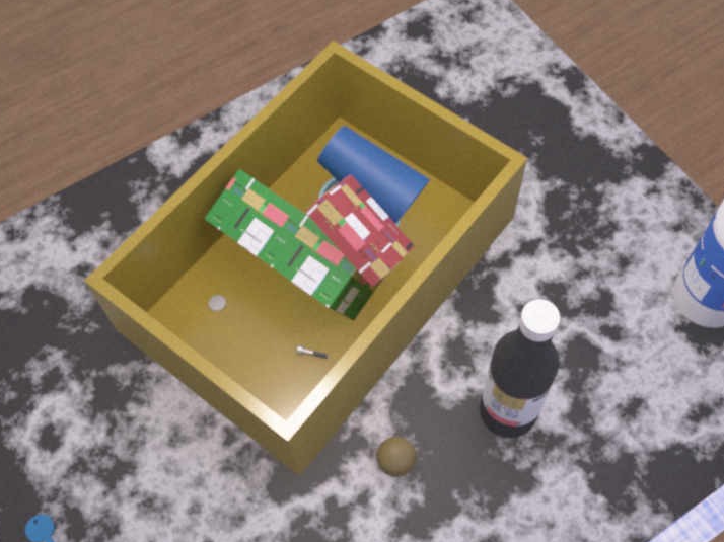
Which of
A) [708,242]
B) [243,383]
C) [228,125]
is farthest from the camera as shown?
[228,125]

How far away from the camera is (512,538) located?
891 millimetres

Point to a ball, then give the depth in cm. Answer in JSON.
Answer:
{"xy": [395, 456], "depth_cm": 89.1}

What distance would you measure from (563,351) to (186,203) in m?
0.42

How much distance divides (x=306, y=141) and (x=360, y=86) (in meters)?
0.10

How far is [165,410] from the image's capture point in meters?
0.96

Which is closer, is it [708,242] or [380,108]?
[708,242]

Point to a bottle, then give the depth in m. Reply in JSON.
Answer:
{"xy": [521, 372], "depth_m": 0.800}

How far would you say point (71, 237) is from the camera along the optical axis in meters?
1.06

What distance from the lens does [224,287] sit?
1.02 m

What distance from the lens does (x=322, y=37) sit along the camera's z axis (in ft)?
7.68

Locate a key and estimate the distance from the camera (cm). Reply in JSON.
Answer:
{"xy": [42, 532], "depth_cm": 90.3}

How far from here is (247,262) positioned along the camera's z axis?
1.03 m

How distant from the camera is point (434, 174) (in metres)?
1.08

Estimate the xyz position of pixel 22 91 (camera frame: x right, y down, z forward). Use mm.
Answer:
(-836, -443, 2285)

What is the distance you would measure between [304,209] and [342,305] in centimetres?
17.5

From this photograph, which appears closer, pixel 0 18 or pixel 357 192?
pixel 357 192

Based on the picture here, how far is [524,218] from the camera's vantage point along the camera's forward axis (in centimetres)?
105.6

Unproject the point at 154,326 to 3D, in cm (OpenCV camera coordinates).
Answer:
(-19.5, 5.3, 87.3)

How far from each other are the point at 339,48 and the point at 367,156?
16.9 cm

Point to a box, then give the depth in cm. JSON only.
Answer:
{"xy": [360, 230], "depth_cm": 87.4}
